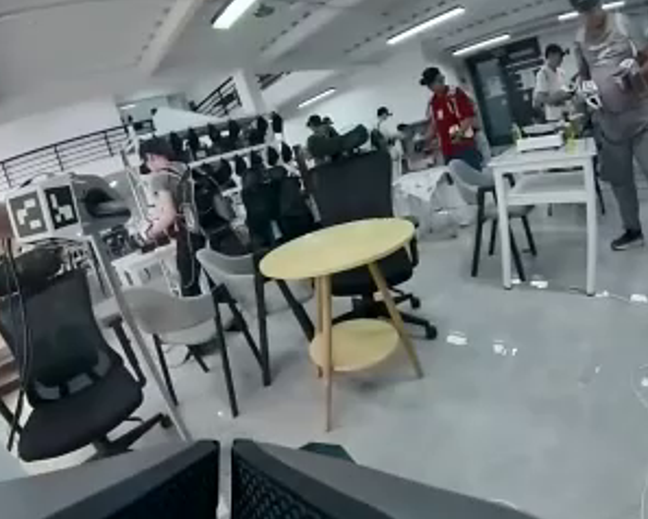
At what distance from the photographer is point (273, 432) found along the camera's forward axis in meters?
1.324

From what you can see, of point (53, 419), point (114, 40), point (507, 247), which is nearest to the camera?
point (53, 419)

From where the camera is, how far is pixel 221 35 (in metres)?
3.468

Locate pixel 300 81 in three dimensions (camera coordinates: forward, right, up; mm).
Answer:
(5854, -318, 3303)

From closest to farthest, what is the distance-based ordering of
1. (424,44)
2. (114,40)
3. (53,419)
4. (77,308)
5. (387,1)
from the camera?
(53,419), (77,308), (114,40), (387,1), (424,44)

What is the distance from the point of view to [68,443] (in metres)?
0.780

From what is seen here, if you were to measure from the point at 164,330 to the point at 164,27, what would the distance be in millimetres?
3095

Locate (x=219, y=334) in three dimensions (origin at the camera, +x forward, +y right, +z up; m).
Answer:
(1.421, -0.466, -0.344)

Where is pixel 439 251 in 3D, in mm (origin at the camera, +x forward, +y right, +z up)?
(2986, 1021, 72)

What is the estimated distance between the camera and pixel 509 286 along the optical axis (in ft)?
6.761

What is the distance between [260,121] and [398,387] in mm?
3555

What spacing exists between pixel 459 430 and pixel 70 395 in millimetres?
1639

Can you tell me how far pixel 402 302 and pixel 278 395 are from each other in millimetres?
992

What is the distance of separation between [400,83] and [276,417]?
19.886ft

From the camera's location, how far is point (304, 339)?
6.779 feet

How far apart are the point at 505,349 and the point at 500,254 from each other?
1259 mm

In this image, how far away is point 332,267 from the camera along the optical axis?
104.7 centimetres

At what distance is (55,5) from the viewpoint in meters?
1.629

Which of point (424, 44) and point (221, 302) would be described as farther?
point (424, 44)

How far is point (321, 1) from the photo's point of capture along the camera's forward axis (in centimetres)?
347.5

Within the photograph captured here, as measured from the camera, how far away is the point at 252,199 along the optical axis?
263.2cm

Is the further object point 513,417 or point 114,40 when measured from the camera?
point 114,40

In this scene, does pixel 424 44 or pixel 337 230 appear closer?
pixel 337 230
